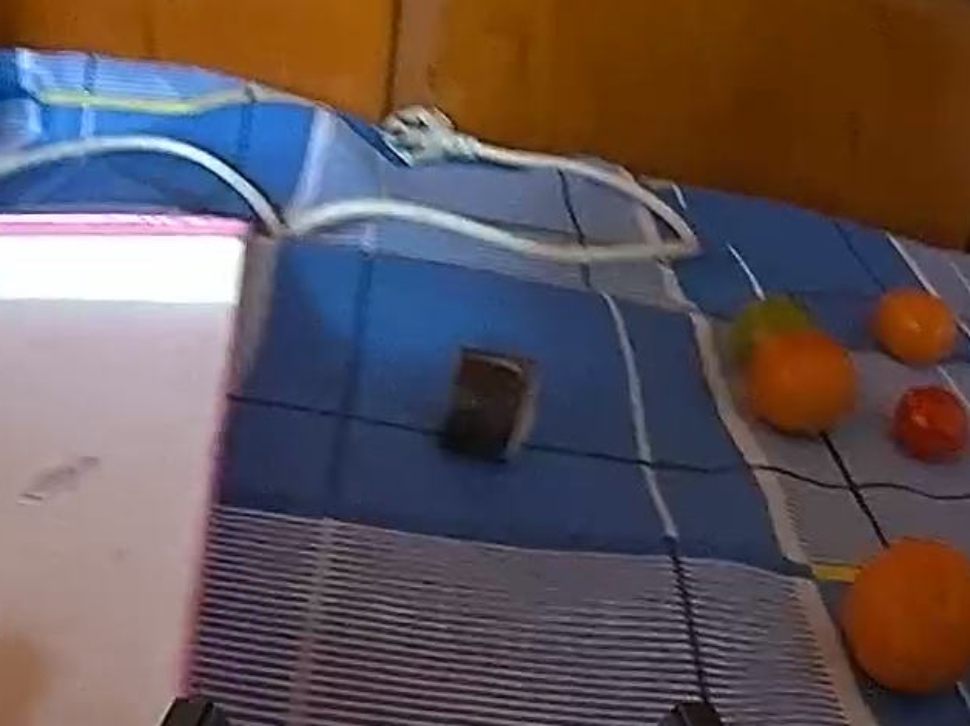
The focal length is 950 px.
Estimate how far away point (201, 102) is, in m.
0.469
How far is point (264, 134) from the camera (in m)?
0.456
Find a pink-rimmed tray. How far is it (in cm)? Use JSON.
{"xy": [17, 241], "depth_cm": 29.7}
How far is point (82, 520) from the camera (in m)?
0.222
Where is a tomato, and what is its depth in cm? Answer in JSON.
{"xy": [930, 423], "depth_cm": 31.5}
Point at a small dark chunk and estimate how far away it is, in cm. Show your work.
Location: (491, 403)
Edge pixels: (473, 462), (504, 353)
Size in the image = sqrt((504 - 473)^2 + (462 - 353)^2) = 113 px
True size ≈ 3.3 cm
Distance from the camera = focal length * true size / size in the image = 950 * 3.3 / 113 = 27.7 cm
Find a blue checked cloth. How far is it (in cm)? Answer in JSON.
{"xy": [495, 677], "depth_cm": 21.0}
